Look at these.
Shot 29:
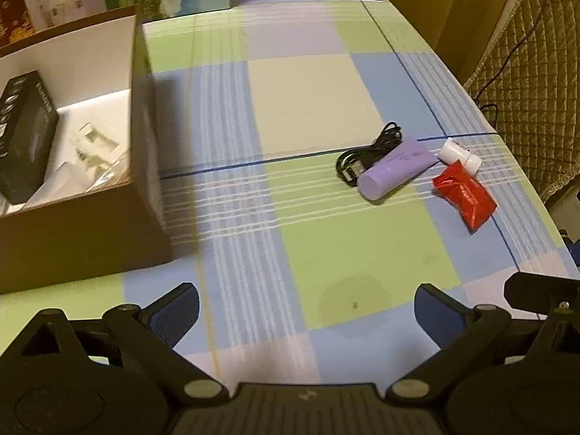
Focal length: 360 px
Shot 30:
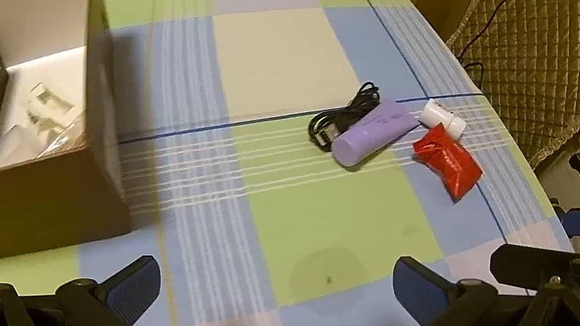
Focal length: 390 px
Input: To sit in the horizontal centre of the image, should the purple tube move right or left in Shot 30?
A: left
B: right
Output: A
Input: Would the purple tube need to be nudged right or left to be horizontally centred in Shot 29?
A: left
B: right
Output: A
